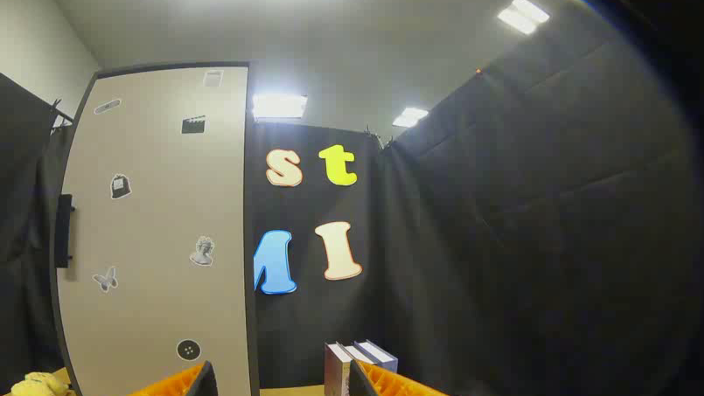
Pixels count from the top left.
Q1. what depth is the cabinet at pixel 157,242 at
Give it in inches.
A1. About 15.5 in from the camera.

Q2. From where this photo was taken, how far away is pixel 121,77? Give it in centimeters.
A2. Around 43.3 cm.

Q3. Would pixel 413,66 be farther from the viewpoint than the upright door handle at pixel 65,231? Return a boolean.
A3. True

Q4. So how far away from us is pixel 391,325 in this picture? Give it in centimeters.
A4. The camera is 111.0 cm from pixel 391,325.

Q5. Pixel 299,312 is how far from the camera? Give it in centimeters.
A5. The camera is 117.8 cm from pixel 299,312.

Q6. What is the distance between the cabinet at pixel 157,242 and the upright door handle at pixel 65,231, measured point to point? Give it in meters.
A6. Approximately 0.229 m.

